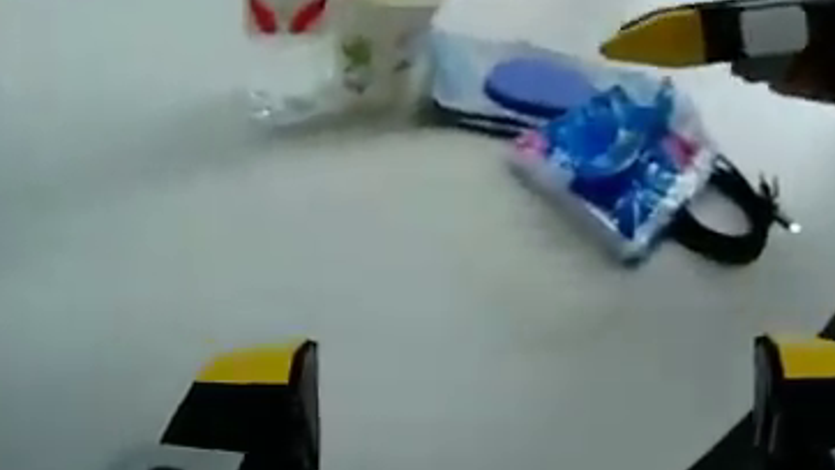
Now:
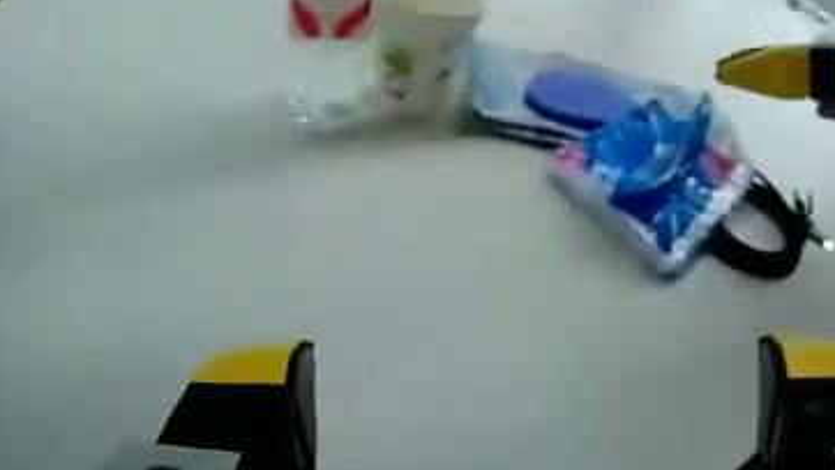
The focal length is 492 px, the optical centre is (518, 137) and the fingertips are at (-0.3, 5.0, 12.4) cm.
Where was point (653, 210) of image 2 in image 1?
[614, 196]
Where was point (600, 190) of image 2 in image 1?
[560, 177]
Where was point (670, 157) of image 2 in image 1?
[631, 143]
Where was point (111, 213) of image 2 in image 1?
[85, 213]
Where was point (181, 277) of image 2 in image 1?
[155, 273]
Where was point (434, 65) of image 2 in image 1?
[394, 57]
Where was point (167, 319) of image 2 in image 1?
[145, 315]
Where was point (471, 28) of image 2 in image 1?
[430, 19]
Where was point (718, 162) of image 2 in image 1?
[681, 147]
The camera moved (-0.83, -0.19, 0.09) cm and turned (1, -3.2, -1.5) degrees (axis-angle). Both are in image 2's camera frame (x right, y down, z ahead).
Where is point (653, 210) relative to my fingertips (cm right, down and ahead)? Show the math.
Match in image 1: (614, 196)
Lens distortion: too large to triangulate
Depth by eye ≈ 28.7 cm
Right of the camera ≈ 8.1 cm
Down from the camera ≈ 4.4 cm
Offset = (right, down, depth) − fingertips = (8.1, 4.4, 28.7) − (-0.3, 5.0, 12.4) = (8.4, -0.6, 16.3) cm
Between the fingers? no
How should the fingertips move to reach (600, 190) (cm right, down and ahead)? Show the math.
Match in image 1: (560, 177)
Lens distortion: too large to triangulate
Depth by eye ≈ 28.3 cm
Right of the camera = (x − centre x) × depth / focal length = (600 − 518) × 28.3 / 492 = 4.7 cm
Down from the camera = (y − centre y) × depth / focal length = (190 − 137) × 28.3 / 492 = 3.0 cm
Offset = (right, down, depth) − fingertips = (4.7, 3.0, 28.3) − (-0.3, 5.0, 12.4) = (5.0, -2.0, 15.9) cm
Between the fingers? no
